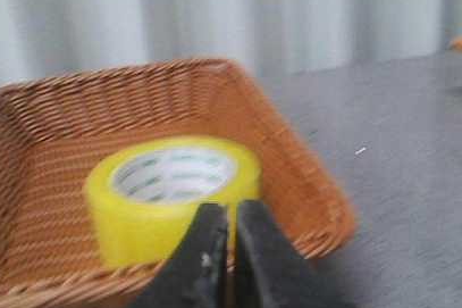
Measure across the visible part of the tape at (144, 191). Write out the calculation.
Actual size ≈ 10.3 cm
Opposite edges: (91, 213), (259, 179)
Apparent size = √((259 - 91)² + (213 - 179)²) = 171 px
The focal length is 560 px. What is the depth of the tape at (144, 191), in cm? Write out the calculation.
Depth = focal length · actual size / apparent size = 560 · 10.3 / 171 = 33.7 cm
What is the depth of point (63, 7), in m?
0.69
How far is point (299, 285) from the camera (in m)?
0.08
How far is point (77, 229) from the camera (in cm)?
40.0
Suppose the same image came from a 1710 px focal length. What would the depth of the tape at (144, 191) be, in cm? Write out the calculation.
Depth = focal length · actual size / apparent size = 1710 · 10.3 / 171 = 103.0 cm
